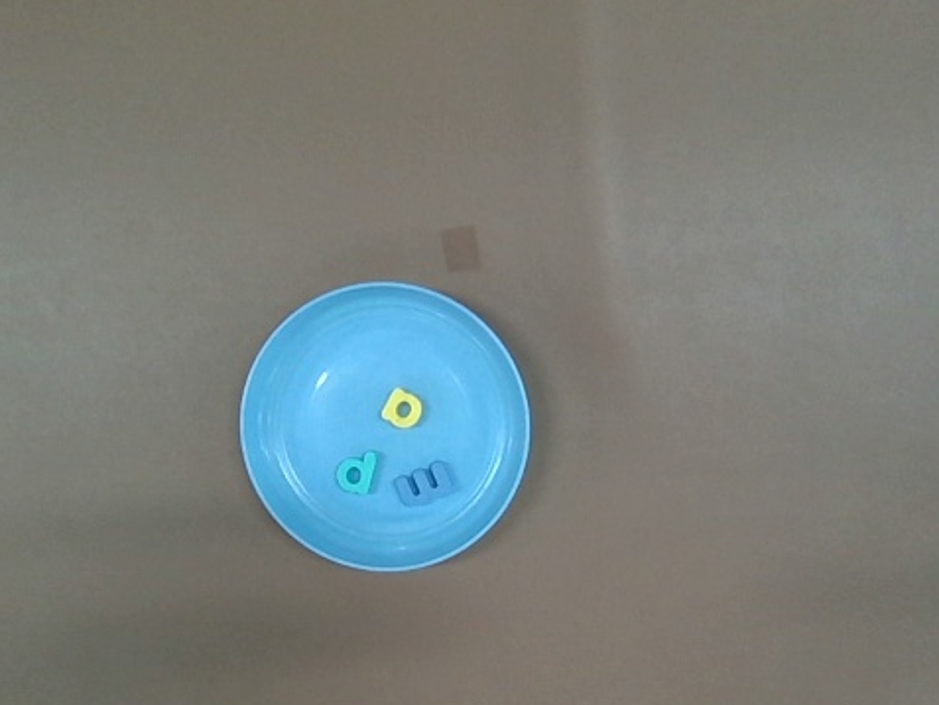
Input: Can the hand, opened 84mm, get around the blue plate located at x=386, y=426? True or false?
Output: False
